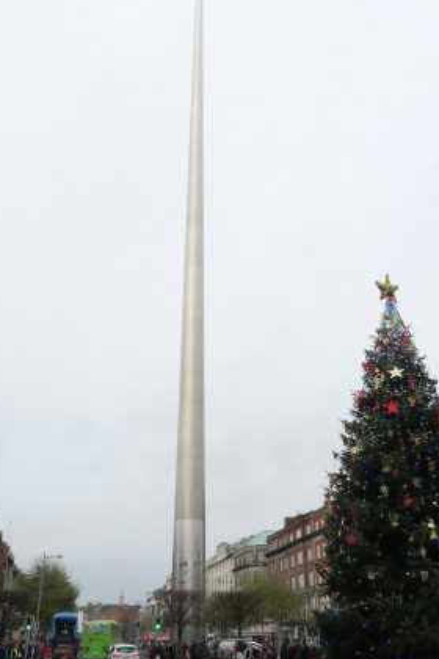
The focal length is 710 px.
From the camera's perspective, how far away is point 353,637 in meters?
18.2

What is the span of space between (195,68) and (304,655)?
56356mm

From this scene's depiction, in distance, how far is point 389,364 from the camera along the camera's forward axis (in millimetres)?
20480

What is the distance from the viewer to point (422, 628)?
17.2 m

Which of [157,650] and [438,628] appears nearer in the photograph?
[438,628]

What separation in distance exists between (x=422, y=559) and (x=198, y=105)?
185 ft

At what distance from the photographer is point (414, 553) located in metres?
18.2

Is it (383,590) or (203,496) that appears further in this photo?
(203,496)

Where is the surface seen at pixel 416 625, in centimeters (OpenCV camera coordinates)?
(460, 689, 1722)

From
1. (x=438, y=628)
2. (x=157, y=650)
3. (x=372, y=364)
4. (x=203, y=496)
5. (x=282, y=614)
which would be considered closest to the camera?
(x=438, y=628)

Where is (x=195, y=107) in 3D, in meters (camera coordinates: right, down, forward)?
(-2.32, -21.26, 67.10)

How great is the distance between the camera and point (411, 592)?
18.2m

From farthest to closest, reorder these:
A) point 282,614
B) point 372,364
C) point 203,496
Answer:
point 282,614 > point 203,496 > point 372,364

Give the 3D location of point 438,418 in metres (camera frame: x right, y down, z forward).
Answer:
(5.92, 2.38, 19.62)

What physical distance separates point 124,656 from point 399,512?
95.4ft

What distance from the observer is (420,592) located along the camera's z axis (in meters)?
17.6

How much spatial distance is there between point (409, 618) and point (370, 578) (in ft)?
4.24

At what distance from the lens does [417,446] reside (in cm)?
1922

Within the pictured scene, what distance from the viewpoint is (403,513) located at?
1874cm

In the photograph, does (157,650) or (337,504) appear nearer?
(337,504)

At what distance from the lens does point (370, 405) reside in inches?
808

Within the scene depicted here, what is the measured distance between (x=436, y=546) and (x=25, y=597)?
58127 millimetres

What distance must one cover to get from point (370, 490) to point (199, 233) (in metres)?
46.8
